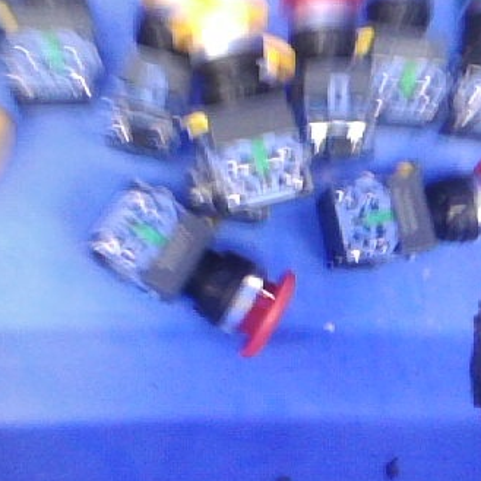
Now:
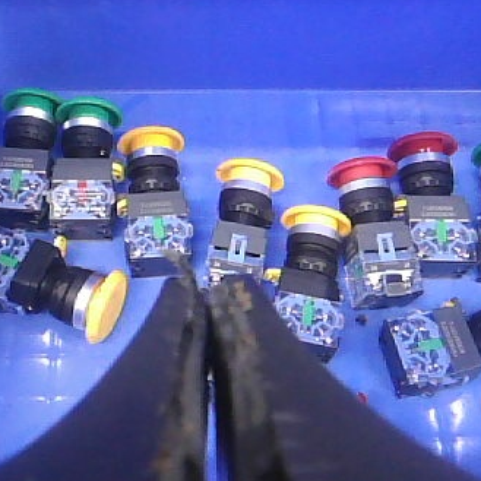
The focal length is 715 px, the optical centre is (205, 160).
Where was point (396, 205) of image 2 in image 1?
[360, 36]
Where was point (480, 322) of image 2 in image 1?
[441, 193]
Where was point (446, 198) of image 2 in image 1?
[423, 29]
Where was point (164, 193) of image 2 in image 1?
[59, 0]
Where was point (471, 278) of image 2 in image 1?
[433, 132]
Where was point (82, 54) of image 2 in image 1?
out of view
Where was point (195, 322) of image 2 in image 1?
on the gripper
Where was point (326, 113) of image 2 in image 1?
out of view
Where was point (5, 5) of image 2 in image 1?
out of view
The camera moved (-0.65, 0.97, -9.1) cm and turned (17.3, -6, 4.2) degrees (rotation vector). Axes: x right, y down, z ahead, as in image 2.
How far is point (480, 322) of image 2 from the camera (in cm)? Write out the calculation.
In image 1: (441, 193)
Lens distortion: small
Corrected for the turn = (441, 193) rotated by (-17.3, 6, -4.2) degrees = (556, 403)
Parallax in y = 403 - 322 = 81 px
Pixels from centre = 403 - 160 = 243 px
Depth = (focal length * move down - pixels from centre * move ahead) / parallax = (715 * 0.97 - 243 * (-9.1)) / 81 = (693.55 - (-2211.3)) / 81 = 2904.85 / 81 = 35.9 cm
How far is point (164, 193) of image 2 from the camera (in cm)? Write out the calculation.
In image 1: (59, 0)
Lens distortion: small
Corrected for the turn = (59, 0) rotated by (-17.3, 6, -4.2) degrees = (135, 227)
Parallax in y = 227 - 193 = 34 px
Pixels from centre = 227 - 160 = 67 px
Depth = (focal length * move down - pixels from centre * move ahead) / parallax = (715 * 0.97 - 67 * (-9.1)) / 34 = (693.55 - (-609.7)) / 34 = 1303.25 / 34 = 38.3 cm
